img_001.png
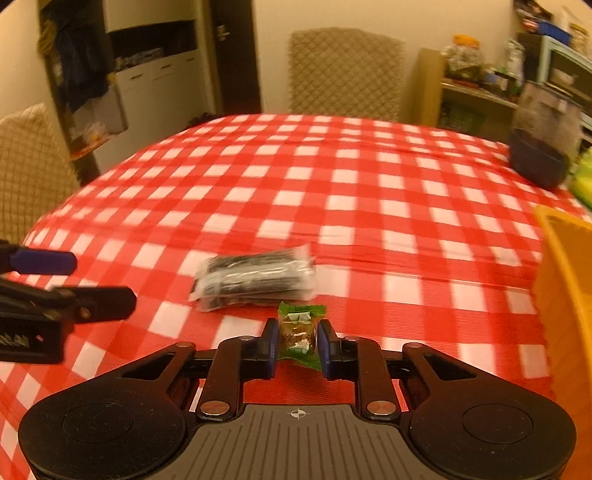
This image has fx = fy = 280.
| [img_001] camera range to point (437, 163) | 35.1 centimeters |
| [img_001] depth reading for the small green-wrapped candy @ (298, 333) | 12.9 centimeters |
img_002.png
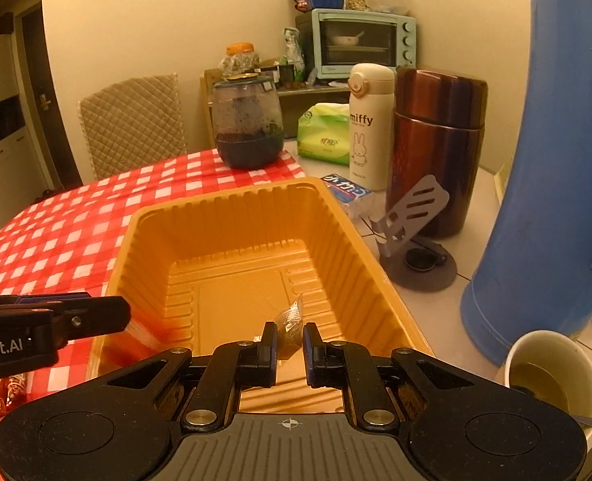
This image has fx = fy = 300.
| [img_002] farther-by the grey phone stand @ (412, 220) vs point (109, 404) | 21.9 centimeters |
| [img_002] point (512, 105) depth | 70.1 centimeters |
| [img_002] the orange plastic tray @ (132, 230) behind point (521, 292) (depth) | 10.0 centimeters |
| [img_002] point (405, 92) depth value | 28.9 centimeters |
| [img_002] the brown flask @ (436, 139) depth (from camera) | 28.4 centimeters |
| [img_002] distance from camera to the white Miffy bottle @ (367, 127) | 38.9 centimeters |
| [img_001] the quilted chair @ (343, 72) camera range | 91.3 centimeters |
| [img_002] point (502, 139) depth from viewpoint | 79.8 centimeters |
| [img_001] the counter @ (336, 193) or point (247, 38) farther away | point (247, 38) |
